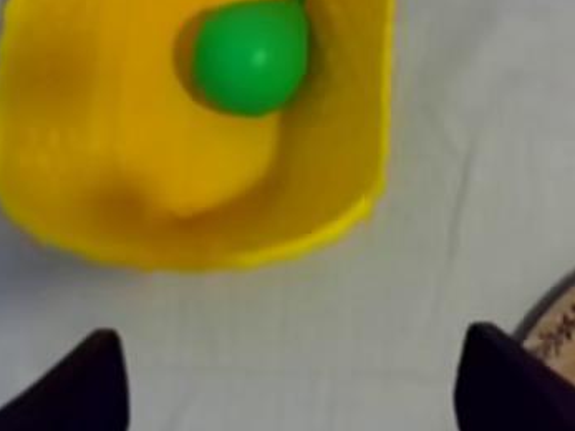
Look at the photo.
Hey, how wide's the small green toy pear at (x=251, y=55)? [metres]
0.067 m.
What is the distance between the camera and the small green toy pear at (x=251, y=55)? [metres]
0.344 m.
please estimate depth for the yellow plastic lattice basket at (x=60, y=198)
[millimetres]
311 mm.
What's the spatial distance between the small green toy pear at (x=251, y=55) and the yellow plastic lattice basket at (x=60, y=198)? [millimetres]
128 mm.
